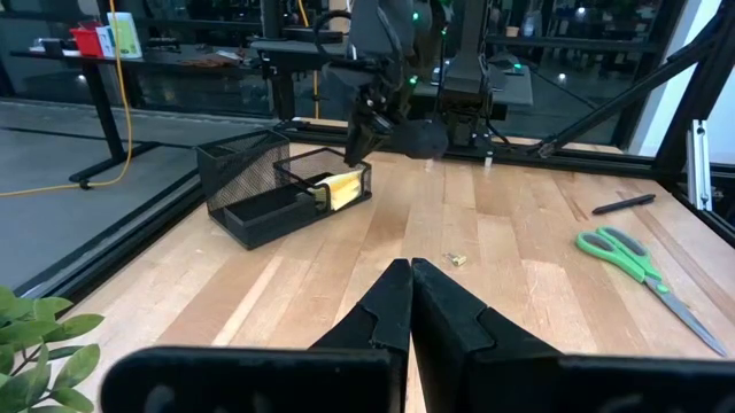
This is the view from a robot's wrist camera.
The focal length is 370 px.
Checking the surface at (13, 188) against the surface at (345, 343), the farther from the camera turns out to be the surface at (13, 188).
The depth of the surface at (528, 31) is 325.8 centimetres.
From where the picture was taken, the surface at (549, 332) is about 34.2 centimetres away.
